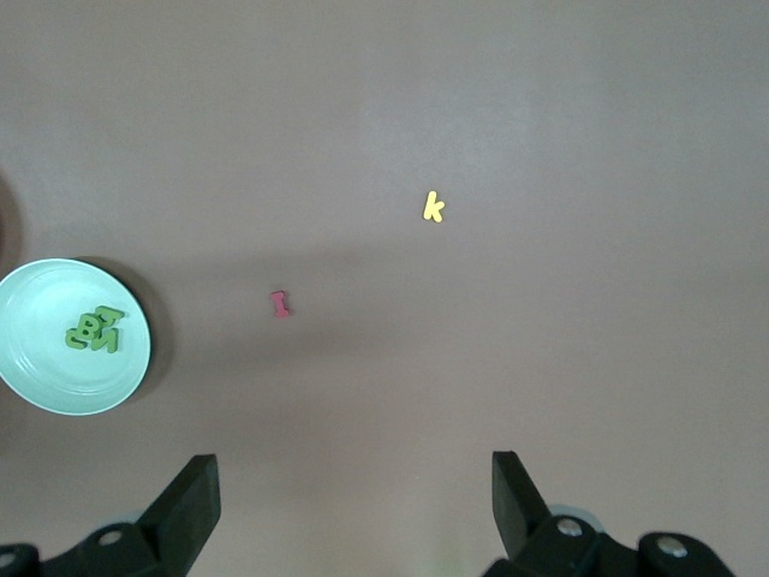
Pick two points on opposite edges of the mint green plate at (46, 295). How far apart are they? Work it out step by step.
Actual size ≈ 19.5 cm
Edge pixels: (75, 261), (75, 415)
Size in pixels = 415 - 261 = 154 px
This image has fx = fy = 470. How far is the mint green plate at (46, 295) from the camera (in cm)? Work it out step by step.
Distance = focal length * actual size / size in pixels = 470 * 19.5 / 154 = 59.5 cm
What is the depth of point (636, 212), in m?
0.561
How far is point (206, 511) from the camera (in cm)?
13.8
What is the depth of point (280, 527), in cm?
64.4
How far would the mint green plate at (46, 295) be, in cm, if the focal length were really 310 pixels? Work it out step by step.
Distance = focal length * actual size / size in pixels = 310 * 19.5 / 154 = 39.3 cm
